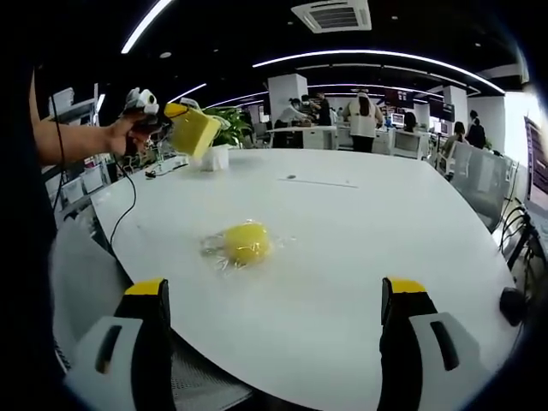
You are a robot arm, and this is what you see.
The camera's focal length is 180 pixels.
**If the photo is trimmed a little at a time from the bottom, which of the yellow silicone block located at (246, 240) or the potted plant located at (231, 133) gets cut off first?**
the yellow silicone block

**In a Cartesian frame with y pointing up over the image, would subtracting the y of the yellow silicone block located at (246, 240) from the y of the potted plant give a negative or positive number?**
positive

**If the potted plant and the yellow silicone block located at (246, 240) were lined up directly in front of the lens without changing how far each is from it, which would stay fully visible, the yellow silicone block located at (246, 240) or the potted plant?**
the yellow silicone block

